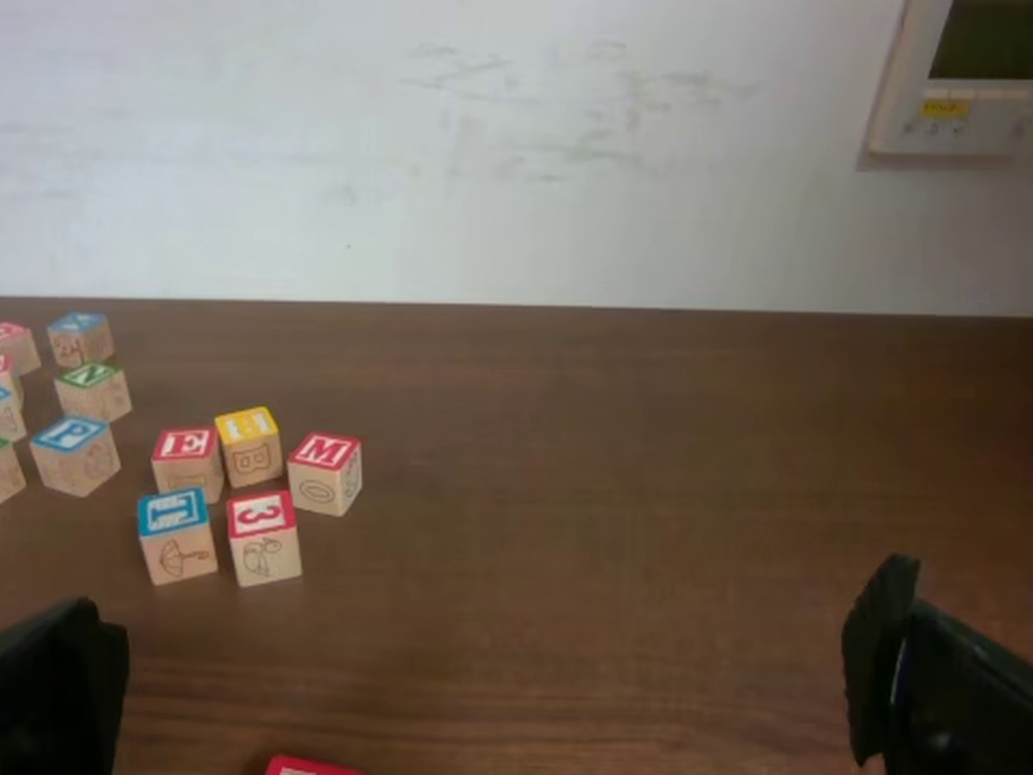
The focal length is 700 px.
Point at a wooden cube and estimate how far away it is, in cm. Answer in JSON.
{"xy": [175, 537], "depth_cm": 32.2}
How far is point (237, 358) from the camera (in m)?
0.533
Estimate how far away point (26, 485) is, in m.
0.395
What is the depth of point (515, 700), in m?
0.279
